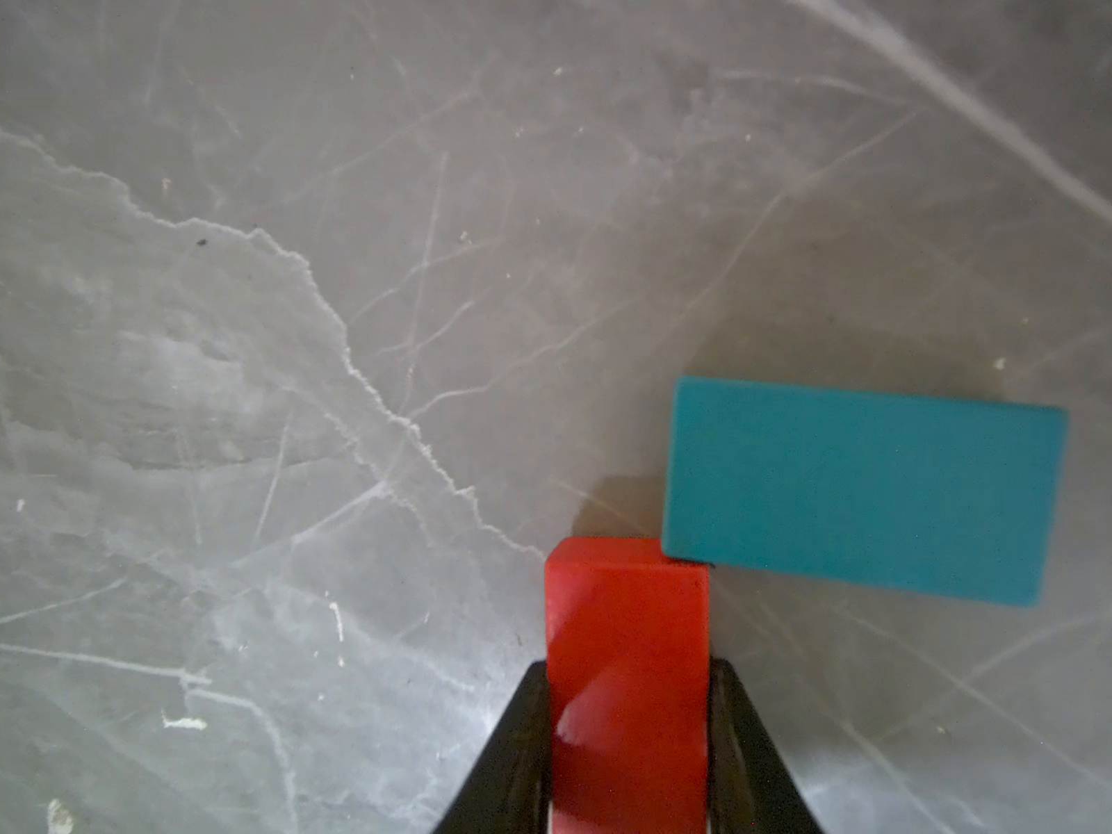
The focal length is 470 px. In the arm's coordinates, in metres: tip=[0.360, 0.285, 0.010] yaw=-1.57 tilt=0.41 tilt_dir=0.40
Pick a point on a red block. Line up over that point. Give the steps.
Red block: pixel (626, 612)
Where the gripper would land: (623, 687)
Error right in the image ≈ 0.003 m
Error up in the image ≈ 0.022 m
Image right, in the arm's axes = (cos(yaw), sin(yaw)) = (cos(-1.57), sin(-1.57)) = (0.001, -1.000)
Image up, in the arm's axes = (-sin(yaw), cos(yaw)) = (1.000, 0.001)
Move = error right × image right + error up × image up = 0.003 × (0.001, -1.000) + 0.022 × (1.000, 0.001) = (0.022, -0.003) m
Goal = tip + move = (0.360, 0.285) + (0.022, -0.003) = (0.382, 0.282) m
Distance to move = √(0.022² + (-0.003)²) = 0.022 m
Lined up before the move (within 0.02 m)? 0.022 ≥ 0.02, so no
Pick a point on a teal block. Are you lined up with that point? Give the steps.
Teal block: pixel (864, 489)
Where the gripper would land: (623, 687)
Error right in the image ≈ 0.039 m
Error up in the image ≈ 0.043 m
Image right, in the arm's axes = (cos(yaw), sin(yaw)) = (cos(-1.57), sin(-1.57)) = (0.001, -1.000)
Image up, in the arm's axes = (-sin(yaw), cos(yaw)) = (1.000, 0.001)
Move = error right × image right + error up × image up = 0.039 × (0.001, -1.000) + 0.043 × (1.000, 0.001) = (0.043, -0.039) m
Goal = tip + move = (0.360, 0.285) + (0.043, -0.039) = (0.403, 0.246) m
Distance to move = √(0.043² + (-0.039)²) = 0.058 m
Lined up (within 0.02 m)? 0.058 ≥ 0.02, so no
